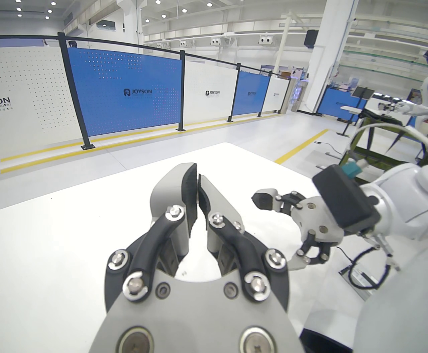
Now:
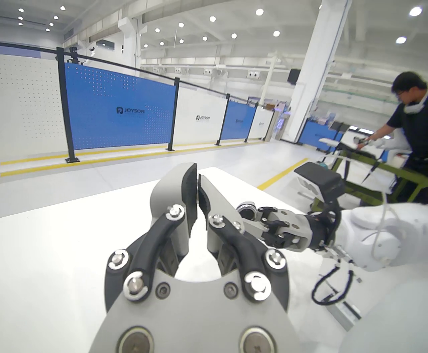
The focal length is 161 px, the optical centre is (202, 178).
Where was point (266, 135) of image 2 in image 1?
[282, 107]
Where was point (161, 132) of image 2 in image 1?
[170, 112]
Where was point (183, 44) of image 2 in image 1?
[186, 13]
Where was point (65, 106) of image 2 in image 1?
[74, 93]
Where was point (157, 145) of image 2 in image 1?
[168, 126]
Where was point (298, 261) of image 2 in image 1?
hidden
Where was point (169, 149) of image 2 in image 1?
[179, 129]
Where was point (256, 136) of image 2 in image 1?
[270, 109]
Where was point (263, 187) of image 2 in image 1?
[280, 161]
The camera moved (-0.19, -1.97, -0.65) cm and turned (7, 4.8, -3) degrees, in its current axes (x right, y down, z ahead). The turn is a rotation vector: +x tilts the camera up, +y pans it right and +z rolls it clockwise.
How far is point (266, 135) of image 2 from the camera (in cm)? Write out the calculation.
Match in image 1: (282, 107)
Lens distortion: small
Without the rotation = (282, 107) rotated by (-7, -4.8, 3) degrees = (266, 135)
Disparity in x = 266 − 266 = 0 px, too small to triangulate
Depth ≈ 529.9 cm
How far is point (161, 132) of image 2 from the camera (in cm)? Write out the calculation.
Match in image 1: (170, 112)
Lens distortion: small
Without the rotation = (170, 112) rotated by (-7, -4.8, 3) degrees = (160, 131)
Disparity in x = 160 − 161 = -1 px, too small to triangulate
Depth ≈ 260.1 cm
